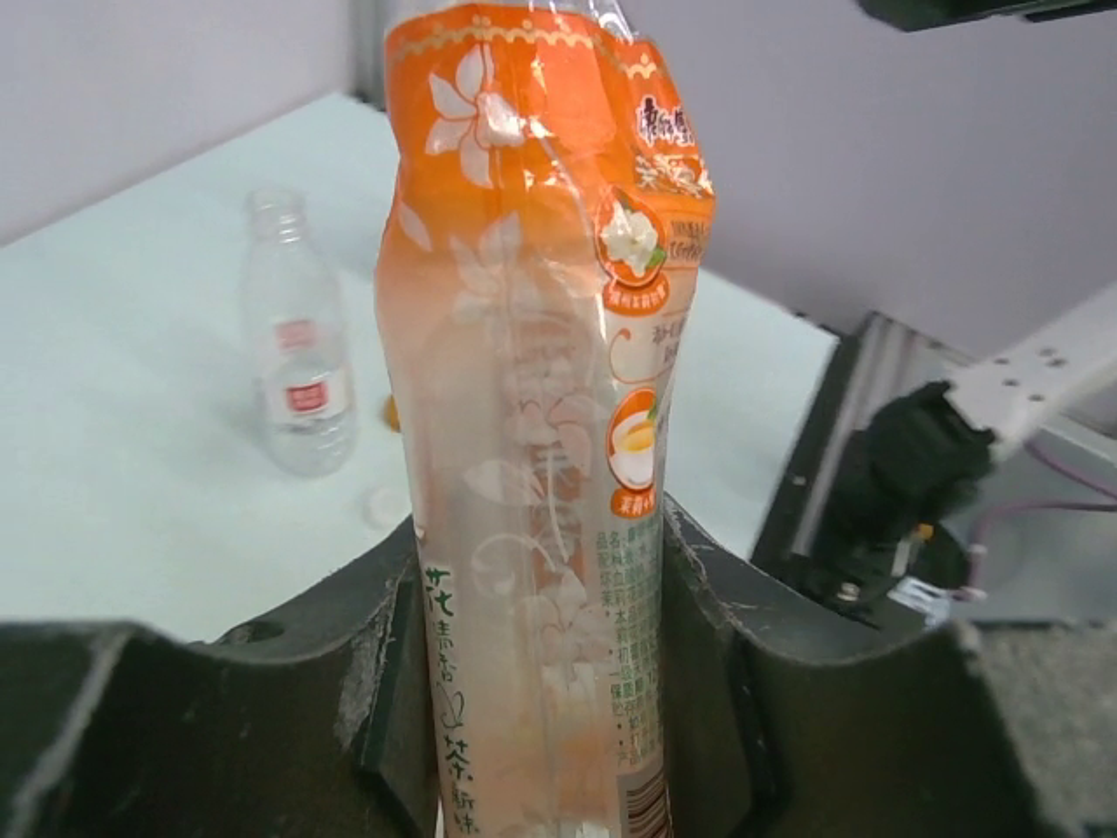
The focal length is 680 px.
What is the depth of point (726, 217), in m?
0.813
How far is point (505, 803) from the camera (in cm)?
10.2
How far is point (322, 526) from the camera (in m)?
0.498
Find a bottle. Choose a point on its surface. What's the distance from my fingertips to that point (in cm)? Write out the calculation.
Where the fingertips would meet: pixel (555, 505), depth ≈ 14.9 cm
Bottle: pixel (288, 292), depth ≈ 40.6 cm
Forward = object depth − fingertip depth = 40.6 − 14.9 = 25.7 cm
Right of the fingertips ≈ -16.3 cm
Down from the fingertips ≈ -9.7 cm
Total distance = √(forward² + right² + down²) = √(25.7² + (-16.3)² + (-9.7)²) = 31.9 cm
